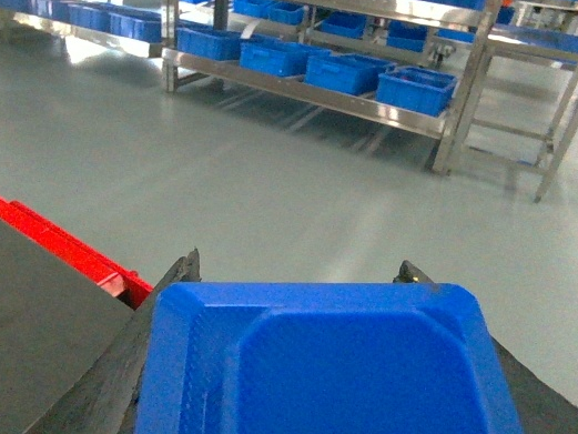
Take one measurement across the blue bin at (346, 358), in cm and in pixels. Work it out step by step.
Real size ~ 5.0 cm
Opposite edges: (148, 358), (497, 358)
Size in pixels = 497 - 148 = 349 px
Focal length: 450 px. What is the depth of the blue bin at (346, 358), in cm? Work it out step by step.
Depth = focal length * real size / size in pixels = 450 * 5.0 / 349 = 6.4 cm
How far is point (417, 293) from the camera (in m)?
0.07
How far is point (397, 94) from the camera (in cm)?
241.9
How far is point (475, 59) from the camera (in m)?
2.25
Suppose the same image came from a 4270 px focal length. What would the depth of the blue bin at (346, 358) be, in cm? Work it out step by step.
Depth = focal length * real size / size in pixels = 4270 * 5.0 / 349 = 61.2 cm
